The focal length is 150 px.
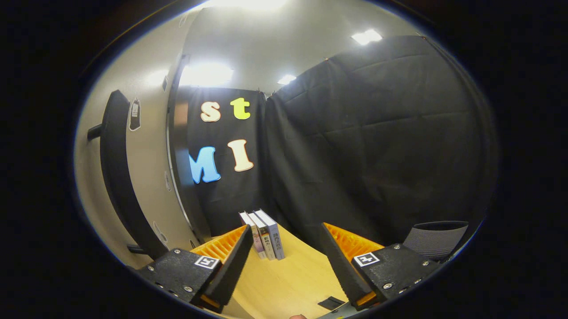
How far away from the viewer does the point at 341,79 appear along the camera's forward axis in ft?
2.276

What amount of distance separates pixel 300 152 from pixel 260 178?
1.551 feet

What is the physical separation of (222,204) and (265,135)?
864 mm

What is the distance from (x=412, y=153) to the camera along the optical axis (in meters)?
0.460

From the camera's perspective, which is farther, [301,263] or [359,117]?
[359,117]

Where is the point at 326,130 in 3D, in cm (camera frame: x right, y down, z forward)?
(24.7, -25.1, 87.8)

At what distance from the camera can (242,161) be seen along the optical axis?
125.0 centimetres

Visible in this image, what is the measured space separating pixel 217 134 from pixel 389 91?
1.319 metres

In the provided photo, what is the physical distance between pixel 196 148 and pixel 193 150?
0.108 feet

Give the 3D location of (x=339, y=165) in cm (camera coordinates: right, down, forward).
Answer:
(30.9, 0.4, 82.4)

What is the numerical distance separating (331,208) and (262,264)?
1.900 ft

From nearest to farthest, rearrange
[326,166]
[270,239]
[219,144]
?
1. [270,239]
2. [326,166]
3. [219,144]

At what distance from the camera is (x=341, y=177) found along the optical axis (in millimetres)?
821

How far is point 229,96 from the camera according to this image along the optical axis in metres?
1.323

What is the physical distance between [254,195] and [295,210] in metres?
0.395

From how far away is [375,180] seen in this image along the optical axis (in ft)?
2.105

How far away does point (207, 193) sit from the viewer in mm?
1019

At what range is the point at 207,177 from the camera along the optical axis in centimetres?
104.4

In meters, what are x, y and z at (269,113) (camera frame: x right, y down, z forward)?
(-0.194, -0.631, 1.437)

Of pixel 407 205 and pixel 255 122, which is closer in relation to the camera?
pixel 407 205

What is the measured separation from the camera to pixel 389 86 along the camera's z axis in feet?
1.531

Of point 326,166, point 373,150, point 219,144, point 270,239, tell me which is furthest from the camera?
point 219,144

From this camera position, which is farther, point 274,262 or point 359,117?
point 359,117
